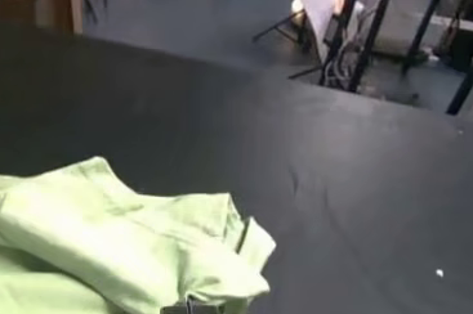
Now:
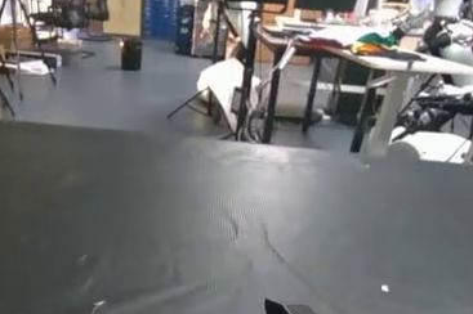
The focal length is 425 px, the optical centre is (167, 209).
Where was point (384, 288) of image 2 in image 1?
[438, 273]
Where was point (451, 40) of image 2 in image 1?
out of view
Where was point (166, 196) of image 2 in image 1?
[231, 139]
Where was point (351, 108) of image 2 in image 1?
[466, 50]
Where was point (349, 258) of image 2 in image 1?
[411, 235]
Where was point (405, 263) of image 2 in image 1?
[472, 251]
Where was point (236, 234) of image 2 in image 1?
[295, 192]
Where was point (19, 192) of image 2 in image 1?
[87, 117]
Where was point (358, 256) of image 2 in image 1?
[421, 235]
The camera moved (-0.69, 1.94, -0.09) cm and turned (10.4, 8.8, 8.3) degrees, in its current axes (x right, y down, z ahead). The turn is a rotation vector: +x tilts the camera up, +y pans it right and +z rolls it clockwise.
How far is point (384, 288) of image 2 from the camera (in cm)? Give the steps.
Same point in image 1: (438, 273)
Lens distortion: small
Corrected for the turn = (438, 273) rotated by (-10.4, -8.8, -8.3) degrees = (373, 312)
Shift in y = 312 - 288 = 24 px
Pixels from centre = 312 - 209 = 103 px
Depth = (focal length * move down - pixels from centre * move ahead) / shift = (425 * 1.94 - 103 * (-0.09)) / 24 = (824.5 - (-9.27)) / 24 = 833.77 / 24 = 34.7 cm
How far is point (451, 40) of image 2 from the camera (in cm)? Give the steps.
Same point in image 1: out of view, so can't triangulate
Estimated depth ≈ 210.6 cm
